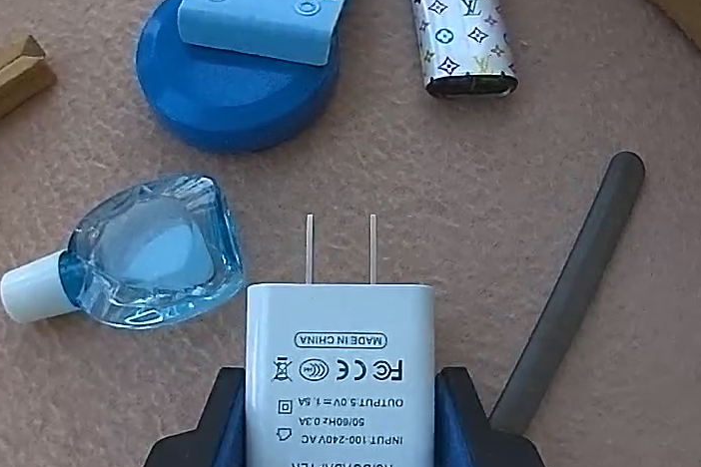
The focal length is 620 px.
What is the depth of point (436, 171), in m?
0.14
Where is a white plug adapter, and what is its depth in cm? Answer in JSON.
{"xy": [336, 357], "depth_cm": 10.3}
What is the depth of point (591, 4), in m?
0.16
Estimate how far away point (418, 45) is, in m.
0.15
